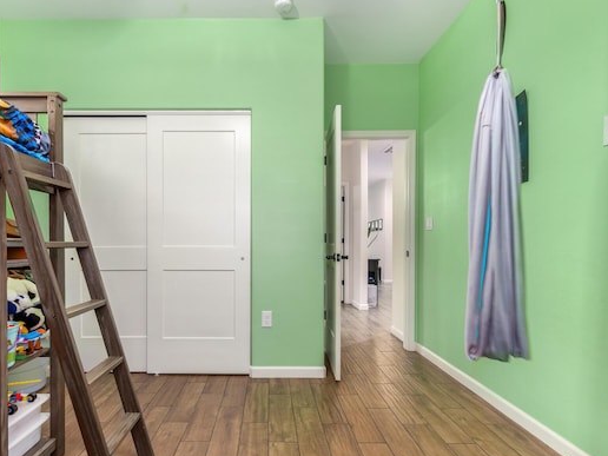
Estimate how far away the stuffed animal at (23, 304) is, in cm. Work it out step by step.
Edges: (17, 277), (30, 331)
Actual span: about 31.6 cm
Span in pixels = sqrt((30 - 17)^2 + (331 - 277)^2) = 56 px
Focal length: about 360 px
Distance from the camera = focal length * actual span / span in pixels = 360 * 31.6 / 56 = 203.1 cm
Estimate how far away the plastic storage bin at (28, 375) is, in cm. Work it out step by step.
Edges: (7, 375), (49, 375)
Actual span: about 27.7 cm
Span in pixels = 49 - 7 = 42 px
Distance from the camera = focal length * actual span / span in pixels = 360 * 27.7 / 42 = 237.4 cm
